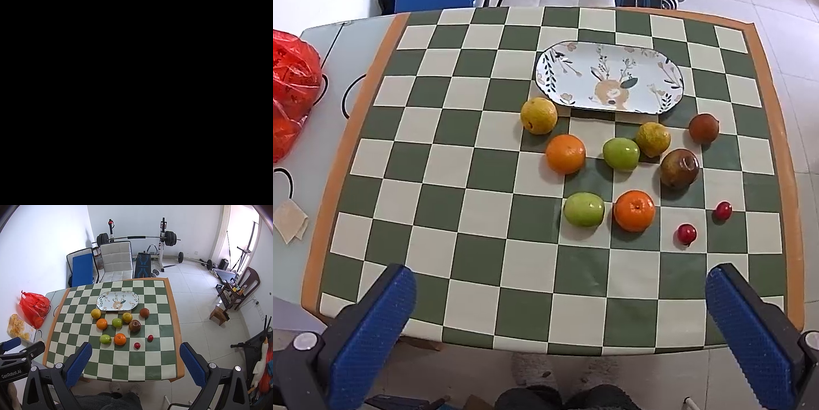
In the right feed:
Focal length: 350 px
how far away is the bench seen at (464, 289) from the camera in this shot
around 49.9 cm

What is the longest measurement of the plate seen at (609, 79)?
around 28.1 cm

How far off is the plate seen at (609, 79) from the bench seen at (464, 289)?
around 45.1 cm

